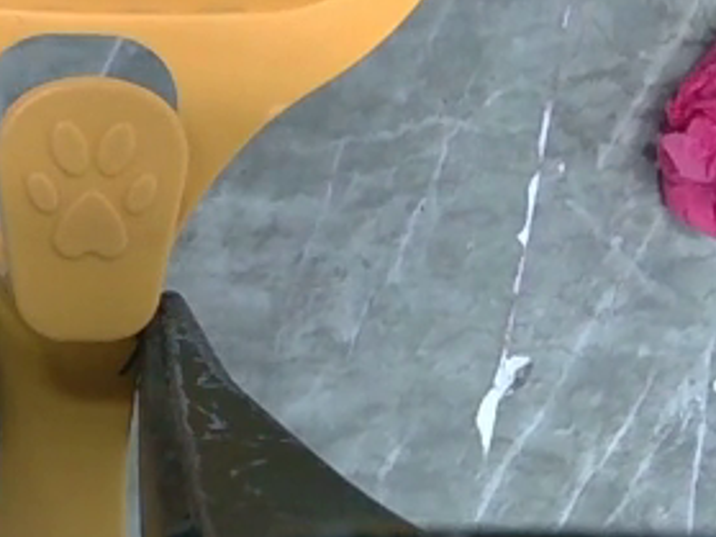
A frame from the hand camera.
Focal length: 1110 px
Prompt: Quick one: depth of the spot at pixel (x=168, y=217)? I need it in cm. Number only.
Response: 12.3

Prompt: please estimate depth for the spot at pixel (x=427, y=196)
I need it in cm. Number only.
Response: 34.0

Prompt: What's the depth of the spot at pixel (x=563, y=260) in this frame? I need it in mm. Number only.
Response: 365

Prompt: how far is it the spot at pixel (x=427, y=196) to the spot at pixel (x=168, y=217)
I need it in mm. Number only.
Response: 221

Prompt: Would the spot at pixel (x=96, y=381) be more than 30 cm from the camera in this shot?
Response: Nope

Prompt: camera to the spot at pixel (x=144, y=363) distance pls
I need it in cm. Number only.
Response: 12.9

